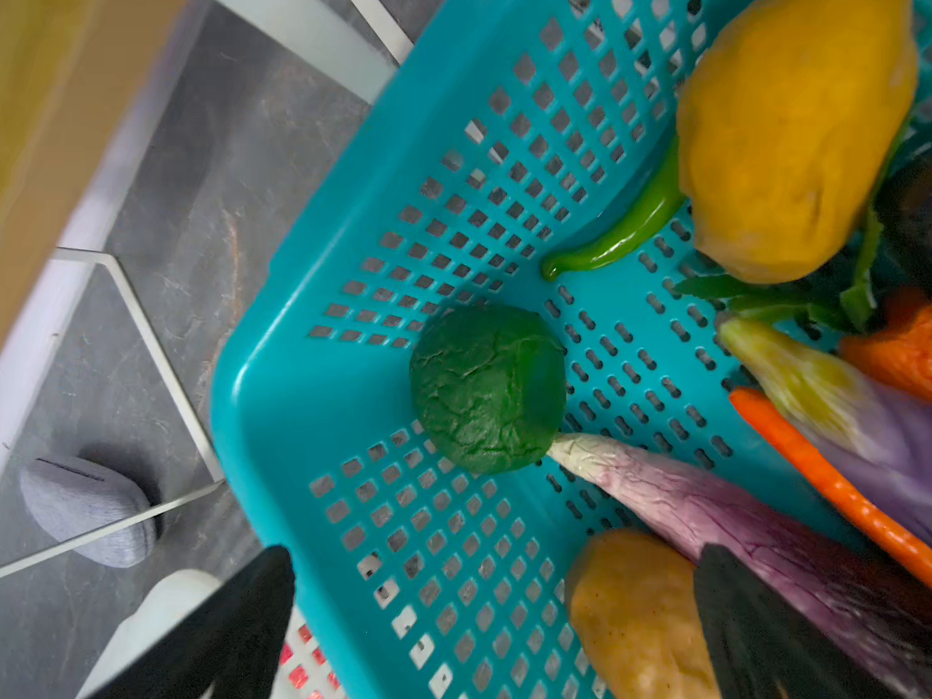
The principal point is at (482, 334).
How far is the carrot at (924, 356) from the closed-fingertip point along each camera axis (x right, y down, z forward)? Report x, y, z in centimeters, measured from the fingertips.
(13.1, -4.2, 3.3)
